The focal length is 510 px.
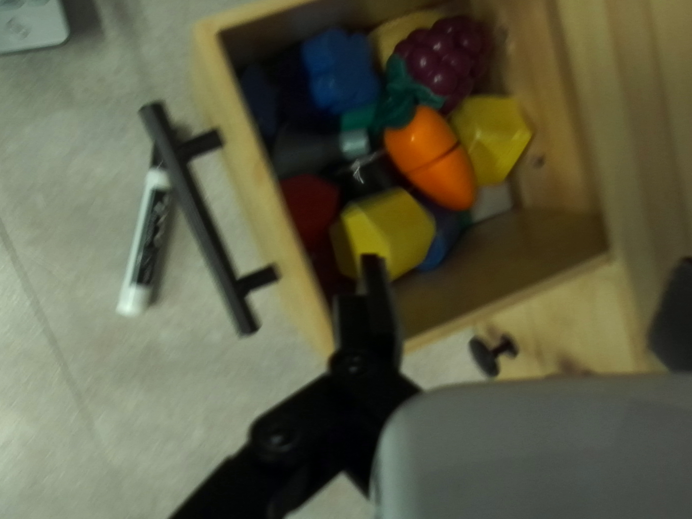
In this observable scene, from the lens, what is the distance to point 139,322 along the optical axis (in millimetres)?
331

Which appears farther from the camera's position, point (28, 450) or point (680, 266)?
point (28, 450)

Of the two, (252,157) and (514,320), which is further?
(514,320)

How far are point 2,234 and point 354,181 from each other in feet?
0.71

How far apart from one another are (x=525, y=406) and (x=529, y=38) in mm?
264

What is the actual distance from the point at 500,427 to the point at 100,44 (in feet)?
1.05

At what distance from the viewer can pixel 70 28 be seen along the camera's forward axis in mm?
292

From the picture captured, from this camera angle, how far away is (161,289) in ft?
1.09

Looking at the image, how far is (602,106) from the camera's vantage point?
0.731 ft

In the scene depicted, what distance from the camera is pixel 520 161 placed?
0.34 metres

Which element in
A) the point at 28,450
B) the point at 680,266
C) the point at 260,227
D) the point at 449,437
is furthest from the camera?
the point at 28,450

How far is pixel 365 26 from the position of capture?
30.3 cm

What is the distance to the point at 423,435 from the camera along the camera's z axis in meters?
0.07

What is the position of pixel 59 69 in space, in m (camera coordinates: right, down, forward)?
(-0.170, -0.113, 0.294)

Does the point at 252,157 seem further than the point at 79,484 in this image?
No

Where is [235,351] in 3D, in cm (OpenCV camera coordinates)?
(-7.8, 6.5, 35.6)

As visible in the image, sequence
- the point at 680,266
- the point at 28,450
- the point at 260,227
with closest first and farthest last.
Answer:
the point at 680,266 → the point at 260,227 → the point at 28,450

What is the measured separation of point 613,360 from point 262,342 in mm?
214

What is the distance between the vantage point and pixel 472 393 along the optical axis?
0.266ft

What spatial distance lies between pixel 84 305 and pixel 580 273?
286 mm

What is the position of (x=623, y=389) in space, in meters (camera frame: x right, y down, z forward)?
(0.042, 0.020, 0.082)

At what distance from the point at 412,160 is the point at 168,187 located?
0.488ft

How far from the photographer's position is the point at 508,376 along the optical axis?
1.265 ft
